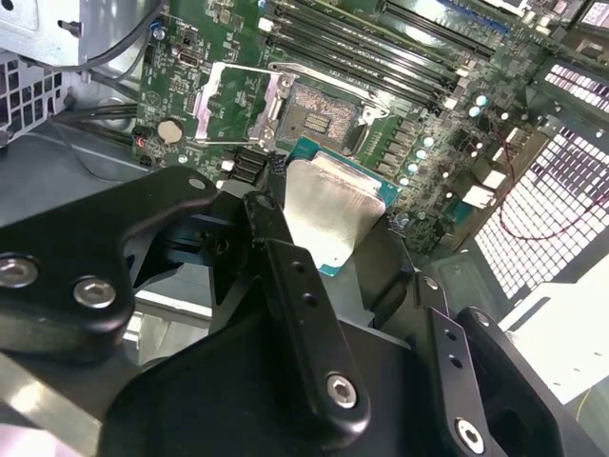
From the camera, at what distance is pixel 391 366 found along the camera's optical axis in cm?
8.2

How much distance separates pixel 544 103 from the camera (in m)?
0.29

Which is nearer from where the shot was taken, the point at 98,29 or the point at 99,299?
the point at 99,299

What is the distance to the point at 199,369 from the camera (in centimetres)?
6.3

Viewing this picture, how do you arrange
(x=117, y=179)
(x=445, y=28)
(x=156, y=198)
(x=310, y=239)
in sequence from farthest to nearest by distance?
(x=117, y=179) → (x=445, y=28) → (x=310, y=239) → (x=156, y=198)

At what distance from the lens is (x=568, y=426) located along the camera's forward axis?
0.278ft

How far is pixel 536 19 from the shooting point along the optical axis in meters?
0.21

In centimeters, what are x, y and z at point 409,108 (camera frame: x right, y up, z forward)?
(8.6, 9.6, 30.4)

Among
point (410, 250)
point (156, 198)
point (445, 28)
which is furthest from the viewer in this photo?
point (410, 250)

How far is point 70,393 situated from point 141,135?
11.33 inches

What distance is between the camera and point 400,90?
296 millimetres

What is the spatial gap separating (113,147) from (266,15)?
18.4cm

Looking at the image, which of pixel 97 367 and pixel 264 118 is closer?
pixel 97 367

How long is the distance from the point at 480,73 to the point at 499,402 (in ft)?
0.87

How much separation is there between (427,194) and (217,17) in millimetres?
229

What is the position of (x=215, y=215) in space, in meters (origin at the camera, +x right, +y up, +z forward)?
(-0.024, 0.003, 0.104)

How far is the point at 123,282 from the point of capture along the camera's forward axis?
6.7 cm

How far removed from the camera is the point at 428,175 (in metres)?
0.34

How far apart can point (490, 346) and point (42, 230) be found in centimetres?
11.1

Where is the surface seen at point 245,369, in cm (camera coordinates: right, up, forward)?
(-1.0, -2.5, 6.7)

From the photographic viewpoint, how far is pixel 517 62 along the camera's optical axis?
0.28 m

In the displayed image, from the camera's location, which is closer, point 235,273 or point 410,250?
point 235,273

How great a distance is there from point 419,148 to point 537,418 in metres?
0.26
